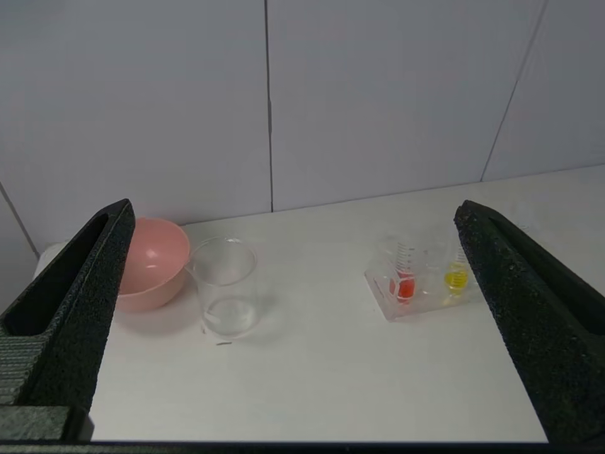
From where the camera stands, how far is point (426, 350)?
0.506m

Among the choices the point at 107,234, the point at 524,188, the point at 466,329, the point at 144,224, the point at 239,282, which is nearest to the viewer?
the point at 107,234

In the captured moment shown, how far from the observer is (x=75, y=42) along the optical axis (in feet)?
1.492

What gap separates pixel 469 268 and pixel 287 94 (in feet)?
1.105

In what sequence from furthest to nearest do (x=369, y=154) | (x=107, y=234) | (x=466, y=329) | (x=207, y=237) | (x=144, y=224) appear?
(x=369, y=154) → (x=207, y=237) → (x=144, y=224) → (x=466, y=329) → (x=107, y=234)

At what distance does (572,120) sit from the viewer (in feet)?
2.454

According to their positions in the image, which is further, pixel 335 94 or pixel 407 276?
pixel 335 94

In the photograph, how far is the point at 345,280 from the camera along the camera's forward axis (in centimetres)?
58.4

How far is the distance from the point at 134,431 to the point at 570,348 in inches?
17.88

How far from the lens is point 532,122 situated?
0.728m

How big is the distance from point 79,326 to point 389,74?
59.8 centimetres

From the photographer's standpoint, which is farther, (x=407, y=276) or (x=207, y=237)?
(x=207, y=237)

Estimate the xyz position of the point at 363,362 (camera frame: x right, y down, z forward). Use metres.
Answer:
(0.071, 0.160, 0.491)

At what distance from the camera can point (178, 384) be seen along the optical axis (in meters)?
0.460

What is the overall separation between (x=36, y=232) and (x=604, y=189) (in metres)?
0.959

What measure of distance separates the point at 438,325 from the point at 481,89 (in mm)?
376

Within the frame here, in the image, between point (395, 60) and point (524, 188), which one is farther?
point (524, 188)

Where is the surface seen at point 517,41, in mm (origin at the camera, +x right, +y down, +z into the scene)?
(310, -270, 618)

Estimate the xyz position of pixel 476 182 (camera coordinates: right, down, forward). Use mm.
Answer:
(320, -83, 787)

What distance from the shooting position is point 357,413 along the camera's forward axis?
44.6 centimetres

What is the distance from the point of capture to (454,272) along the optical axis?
21.33 inches

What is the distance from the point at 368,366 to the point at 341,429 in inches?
3.24

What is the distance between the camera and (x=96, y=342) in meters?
0.086
